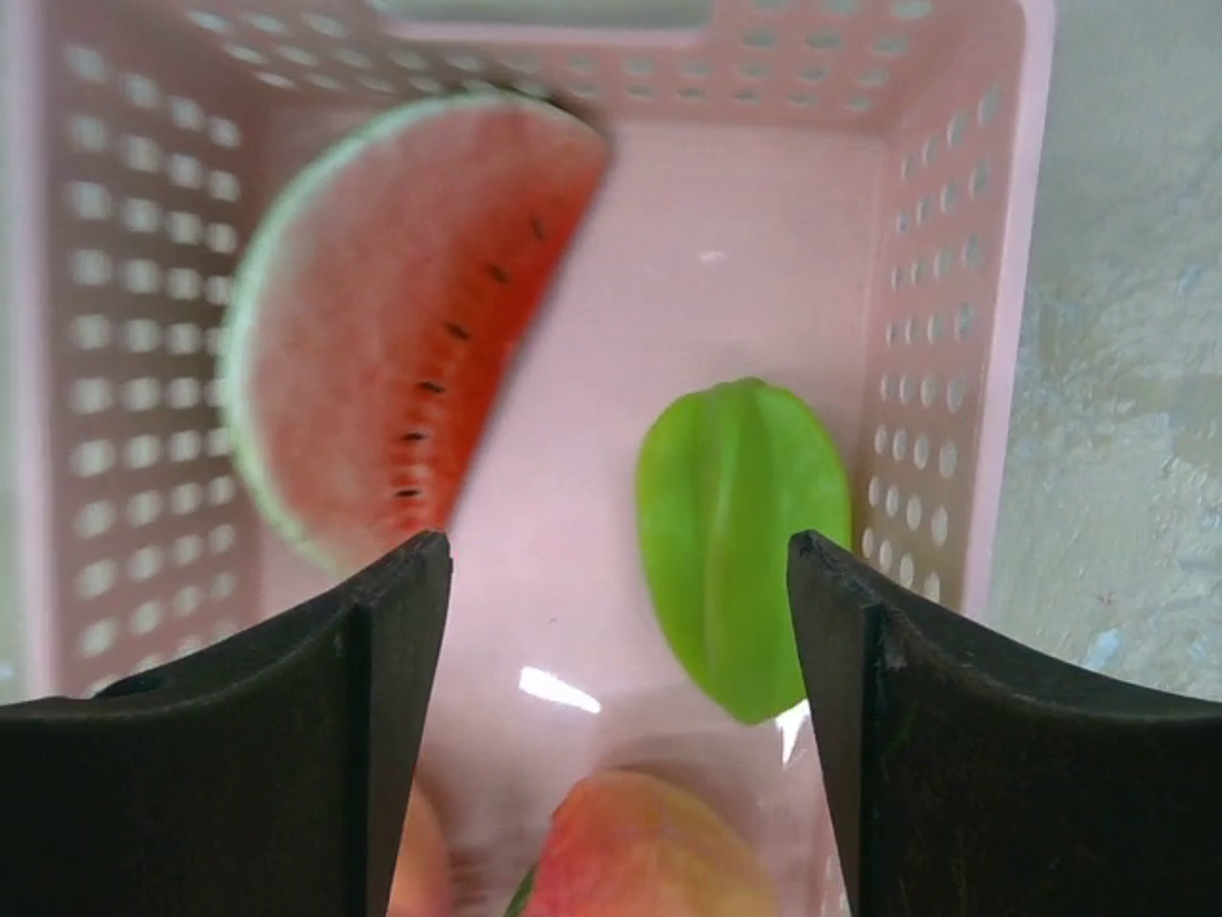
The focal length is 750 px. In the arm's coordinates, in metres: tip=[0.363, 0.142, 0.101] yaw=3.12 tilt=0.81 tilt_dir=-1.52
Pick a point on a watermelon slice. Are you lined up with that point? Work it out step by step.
Watermelon slice: pixel (392, 277)
Going straight down, the gripper lands at: (636, 509)
Offset right in the image ≈ -0.060 m
Offset up in the image ≈ 0.062 m
Image right, in the arm's axes = (cos(yaw), sin(yaw)) = (cos(3.12), sin(3.12)) = (-1.000, 0.022)
Image up, in the arm's axes = (-sin(yaw), cos(yaw)) = (-0.022, -1.000)
Move = offset right × image right + offset up × image up = -0.060 × (-1.000, 0.022) + 0.062 × (-0.022, -1.000) = (0.059, -0.063) m
Goal = tip + move = (0.363, 0.142) + (0.059, -0.063) = (0.422, 0.079) m
Distance to move = √(0.059² + (-0.063)²) = 0.086 m
Lined up (within 0.02 m)? 0.086 ≥ 0.02, so no
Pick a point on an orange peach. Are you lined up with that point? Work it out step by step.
Orange peach: pixel (634, 849)
Going straight down, the gripper lands at: (636, 509)
Offset right in the image ≈ 0.000 m
Offset up in the image ≈ -0.090 m
Image right, in the arm's axes = (cos(yaw), sin(yaw)) = (cos(3.12), sin(3.12)) = (-1.000, 0.022)
Image up, in the arm's axes = (-sin(yaw), cos(yaw)) = (-0.022, -1.000)
Move = offset right × image right + offset up × image up = 0.000 × (-1.000, 0.022) + (-0.090) × (-0.022, -1.000) = (0.002, 0.090) m
Goal = tip + move = (0.363, 0.142) + (0.002, 0.090) = (0.365, 0.232) m
Distance to move = √(0.002² + 0.090²) = 0.090 m
Lined up (within 0.02 m)? 0.090 ≥ 0.02, so no
